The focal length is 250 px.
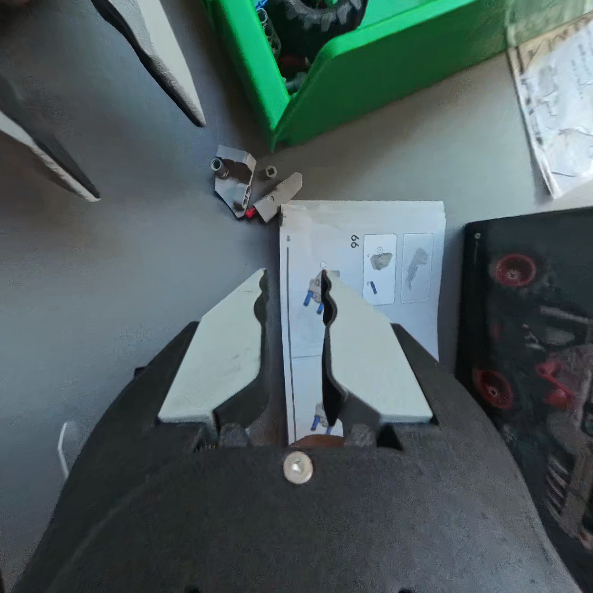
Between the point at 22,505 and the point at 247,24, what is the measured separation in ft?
1.138

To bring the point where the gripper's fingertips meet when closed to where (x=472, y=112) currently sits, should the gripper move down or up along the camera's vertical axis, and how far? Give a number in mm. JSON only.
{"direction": "up", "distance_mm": 121}

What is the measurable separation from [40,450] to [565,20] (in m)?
0.481

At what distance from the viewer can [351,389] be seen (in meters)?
0.070

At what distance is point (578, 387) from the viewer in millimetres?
129

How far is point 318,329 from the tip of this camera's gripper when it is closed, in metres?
0.056

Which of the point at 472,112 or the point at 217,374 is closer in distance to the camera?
the point at 217,374

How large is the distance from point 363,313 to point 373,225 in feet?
0.353

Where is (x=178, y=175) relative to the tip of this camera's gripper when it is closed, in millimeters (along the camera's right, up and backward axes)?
(-78, 66, -12)

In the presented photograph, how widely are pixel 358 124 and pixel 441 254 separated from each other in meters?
0.115

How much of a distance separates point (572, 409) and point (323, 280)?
0.150 m

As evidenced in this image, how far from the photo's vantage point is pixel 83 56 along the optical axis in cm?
14.7

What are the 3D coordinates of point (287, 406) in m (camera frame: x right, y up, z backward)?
(-0.006, -0.082, -0.184)

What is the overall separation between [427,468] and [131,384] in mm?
77

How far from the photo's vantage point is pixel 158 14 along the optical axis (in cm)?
8.7

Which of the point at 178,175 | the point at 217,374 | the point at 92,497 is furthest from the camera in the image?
the point at 178,175

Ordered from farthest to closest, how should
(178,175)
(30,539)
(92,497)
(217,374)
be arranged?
(30,539)
(178,175)
(217,374)
(92,497)

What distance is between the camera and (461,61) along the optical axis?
151mm

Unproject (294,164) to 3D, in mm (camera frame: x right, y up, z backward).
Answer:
(-1, 92, -173)

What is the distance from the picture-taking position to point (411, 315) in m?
0.199

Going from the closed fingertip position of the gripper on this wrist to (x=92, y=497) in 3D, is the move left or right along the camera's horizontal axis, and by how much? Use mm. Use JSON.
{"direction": "left", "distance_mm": 39}

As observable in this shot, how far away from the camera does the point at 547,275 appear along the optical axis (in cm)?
14.1

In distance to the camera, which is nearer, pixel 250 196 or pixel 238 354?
pixel 238 354

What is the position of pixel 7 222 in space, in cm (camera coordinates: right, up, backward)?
(-18.2, 4.7, -15.6)

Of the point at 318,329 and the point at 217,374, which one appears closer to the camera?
the point at 217,374

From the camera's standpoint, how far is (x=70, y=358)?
0.176m

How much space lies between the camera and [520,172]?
0.194m
